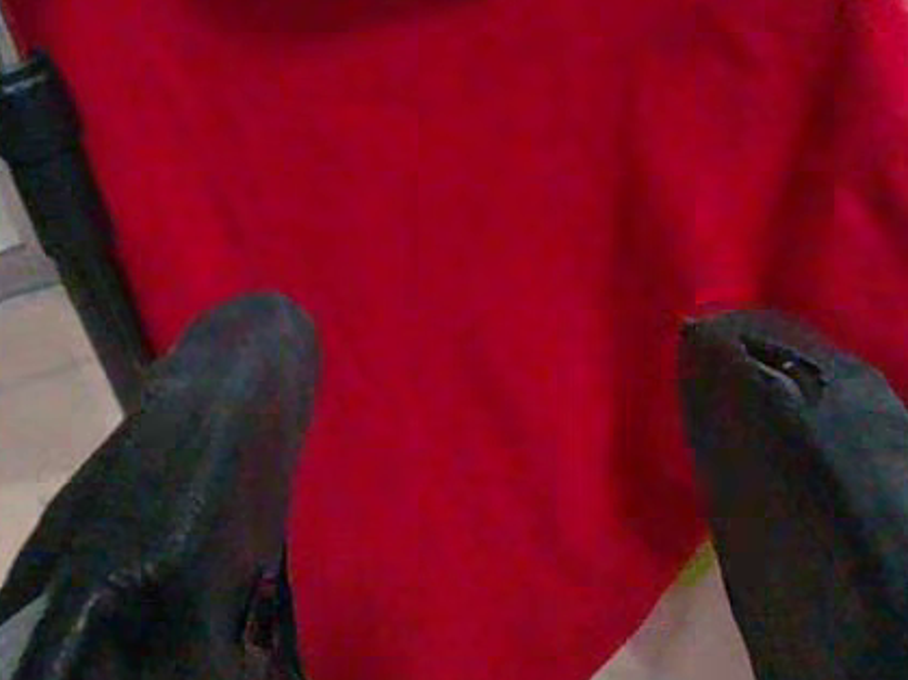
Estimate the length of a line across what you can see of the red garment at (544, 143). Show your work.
True size ≈ 25.5 cm
Opposite edges: (136, 293), (907, 11)
Size in the image = √((907 - 136)² + (293 - 11)²) = 821 px
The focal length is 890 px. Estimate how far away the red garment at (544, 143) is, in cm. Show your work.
Distance = focal length × true size / size in the image = 890 × 25.5 / 821 = 27.6 cm
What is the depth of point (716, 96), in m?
0.25
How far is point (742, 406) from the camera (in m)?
0.08
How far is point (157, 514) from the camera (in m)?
0.06
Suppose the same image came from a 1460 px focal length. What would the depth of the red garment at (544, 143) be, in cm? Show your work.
Distance = focal length × true size / size in the image = 1460 × 25.5 / 821 = 45.3 cm
